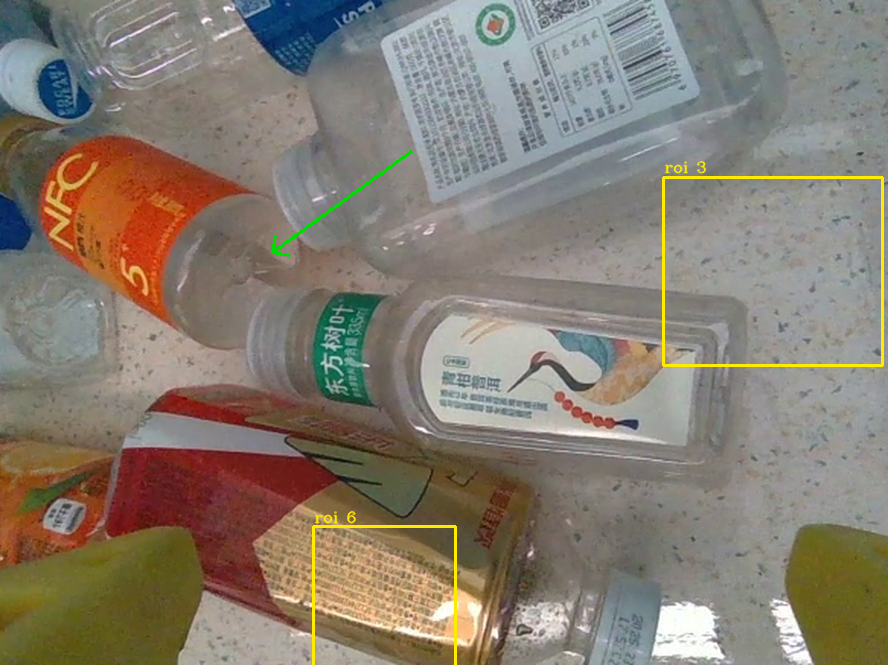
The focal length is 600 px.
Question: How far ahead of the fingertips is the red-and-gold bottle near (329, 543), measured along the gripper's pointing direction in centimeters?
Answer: 6.3 centimetres.

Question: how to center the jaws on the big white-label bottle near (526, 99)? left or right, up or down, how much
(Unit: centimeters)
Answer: Right by 1.1 centimetres, up by 5.6 centimetres.

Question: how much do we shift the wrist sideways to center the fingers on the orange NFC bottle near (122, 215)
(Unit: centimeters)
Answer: Left by 12.4 centimetres.

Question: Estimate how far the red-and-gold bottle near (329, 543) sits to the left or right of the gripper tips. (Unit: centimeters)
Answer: Left by 4.7 centimetres.

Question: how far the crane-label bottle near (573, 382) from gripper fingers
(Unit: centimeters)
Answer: 7.8 centimetres.

